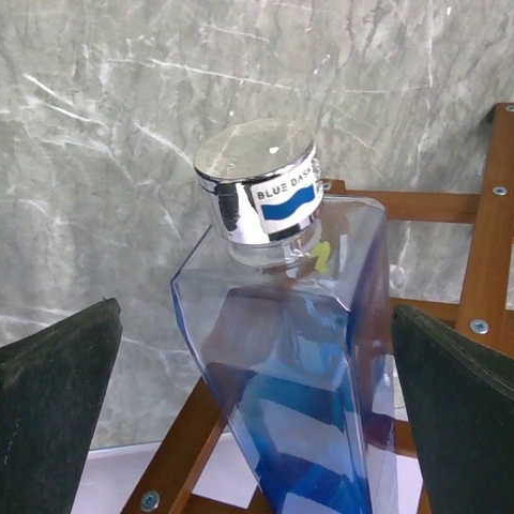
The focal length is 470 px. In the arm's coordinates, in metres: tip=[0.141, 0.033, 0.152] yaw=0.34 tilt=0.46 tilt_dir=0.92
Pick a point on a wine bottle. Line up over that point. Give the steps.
Wine bottle: at (290, 353)
Going straight down, the gripper lands at: (251, 313)
Gap right in the picture ≈ 0.007 m
Gap up in the picture ≈ -0.005 m
Picture right, in the arm's axes = (cos(yaw), sin(yaw)) = (cos(0.34), sin(0.34)) = (0.943, 0.333)
Picture up, in the arm's axes = (-sin(yaw), cos(yaw)) = (-0.333, 0.943)
Move = gap right × picture right + gap up × picture up = 0.007 × (0.943, 0.333) + (-0.005) × (-0.333, 0.943) = (0.008, -0.002) m
Goal = tip + move = (0.141, 0.033) + (0.008, -0.002) = (0.149, 0.031) m
Distance to move = √(0.008² + (-0.002)²) = 0.008 m
Lined up before the move (within 0.02 m)? 0.008 < 0.02, so yes
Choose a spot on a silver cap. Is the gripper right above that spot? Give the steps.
Silver cap: at (258, 177)
Going straight down, the gripper lands at: (251, 313)
Gap right in the picture ≈ 0.001 m
Gap up in the picture ≈ 0.051 m
Picture right, in the arm's axes = (cos(yaw), sin(yaw)) = (cos(0.34), sin(0.34)) = (0.943, 0.333)
Picture up, in the arm's axes = (-sin(yaw), cos(yaw)) = (-0.333, 0.943)
Move = gap right × picture right + gap up × picture up = 0.001 × (0.943, 0.333) + 0.051 × (-0.333, 0.943) = (-0.016, 0.048) m
Goal = tip + move = (0.141, 0.033) + (-0.016, 0.048) = (0.125, 0.081) m
Distance to move = √((-0.016)² + 0.048²) = 0.051 m
Lined up (within 0.02 m)? 0.051 ≥ 0.02, so no
